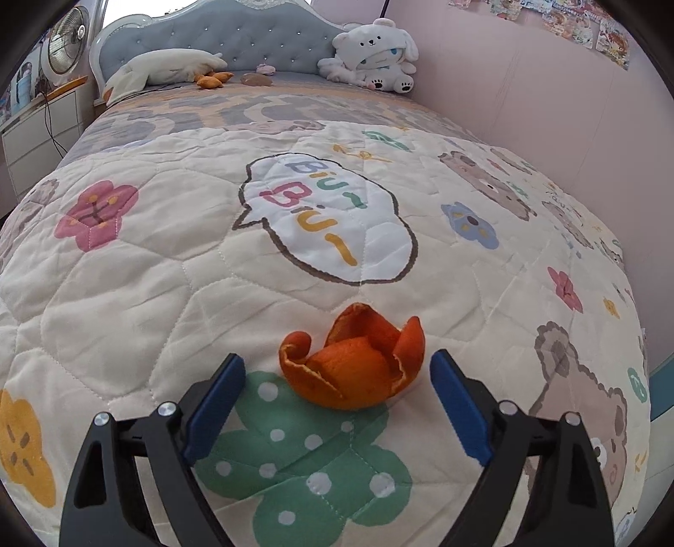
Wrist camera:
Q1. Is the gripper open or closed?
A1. The gripper is open.

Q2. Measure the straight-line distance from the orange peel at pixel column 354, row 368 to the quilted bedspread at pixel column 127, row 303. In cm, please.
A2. Approximately 12 cm.

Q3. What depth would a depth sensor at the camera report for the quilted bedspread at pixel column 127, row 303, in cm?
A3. About 11 cm from the camera.

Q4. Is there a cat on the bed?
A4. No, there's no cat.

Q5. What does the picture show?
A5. A gripper is held over a bed with a patterned quilted cover, with a piece of orange peel between its jaws and soft toys near the headboard.

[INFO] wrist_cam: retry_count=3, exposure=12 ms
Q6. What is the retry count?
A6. The retry count is 3.

